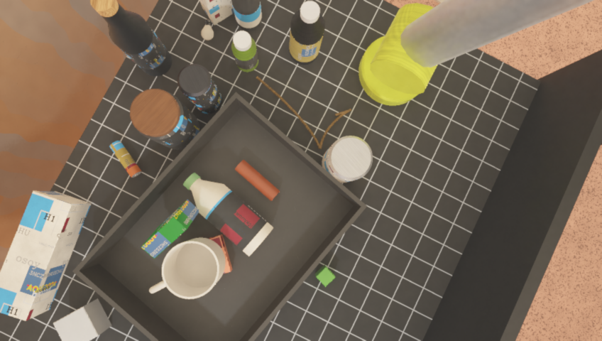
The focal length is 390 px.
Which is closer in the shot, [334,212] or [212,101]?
[212,101]

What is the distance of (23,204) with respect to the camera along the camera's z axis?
1213mm

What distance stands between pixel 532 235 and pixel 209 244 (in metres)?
0.50

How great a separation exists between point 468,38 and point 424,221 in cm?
37.9

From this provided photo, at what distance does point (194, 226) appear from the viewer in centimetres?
73.1

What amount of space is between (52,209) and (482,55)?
84.0 cm

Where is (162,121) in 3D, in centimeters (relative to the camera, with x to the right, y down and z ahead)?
(-21.0, -7.3, 59.6)

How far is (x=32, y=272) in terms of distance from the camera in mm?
647

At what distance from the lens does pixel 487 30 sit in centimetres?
45.3

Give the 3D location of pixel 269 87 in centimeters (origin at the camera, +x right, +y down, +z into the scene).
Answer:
(-6.1, -16.0, 75.7)

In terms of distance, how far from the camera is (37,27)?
0.93m

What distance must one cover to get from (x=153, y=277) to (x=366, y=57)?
0.56 meters

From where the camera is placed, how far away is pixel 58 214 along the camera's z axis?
65.6 cm

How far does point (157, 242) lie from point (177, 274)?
0.09 metres

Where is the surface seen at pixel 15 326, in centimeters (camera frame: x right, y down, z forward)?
(-51.1, 27.8, 70.5)

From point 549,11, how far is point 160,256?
2.230 feet

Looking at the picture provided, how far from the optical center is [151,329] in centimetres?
65.7

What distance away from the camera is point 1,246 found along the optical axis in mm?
1212

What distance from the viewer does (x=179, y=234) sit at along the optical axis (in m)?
0.62
